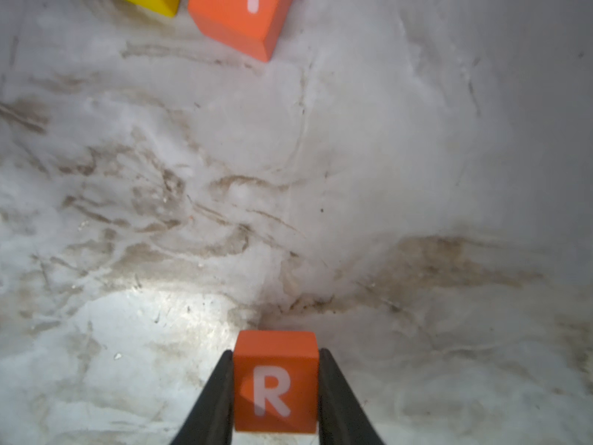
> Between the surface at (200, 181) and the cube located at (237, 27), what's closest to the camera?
cube located at (237, 27)
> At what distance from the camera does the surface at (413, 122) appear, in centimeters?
10.0
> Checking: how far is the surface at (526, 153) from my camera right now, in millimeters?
101
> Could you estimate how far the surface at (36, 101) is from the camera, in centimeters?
10.0
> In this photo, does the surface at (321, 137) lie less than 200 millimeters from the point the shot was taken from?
Yes.
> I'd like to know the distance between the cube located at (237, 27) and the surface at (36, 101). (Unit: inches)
3.8
